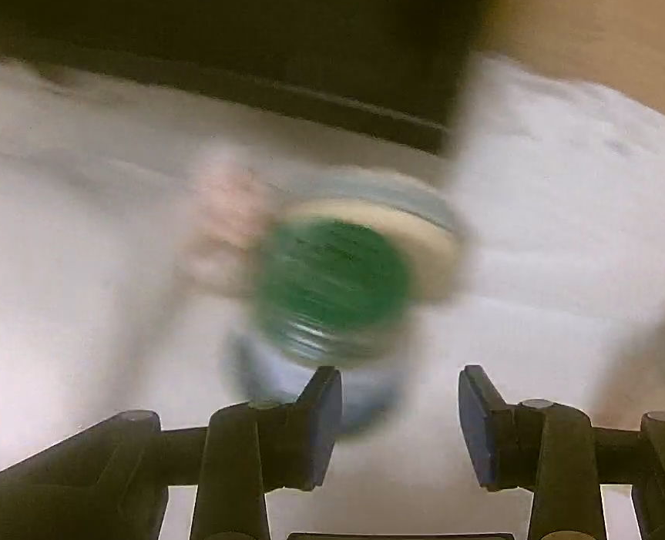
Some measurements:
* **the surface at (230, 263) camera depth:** 30.6 centimetres
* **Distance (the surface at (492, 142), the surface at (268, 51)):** 17.5 centimetres
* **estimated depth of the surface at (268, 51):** 30.6 centimetres
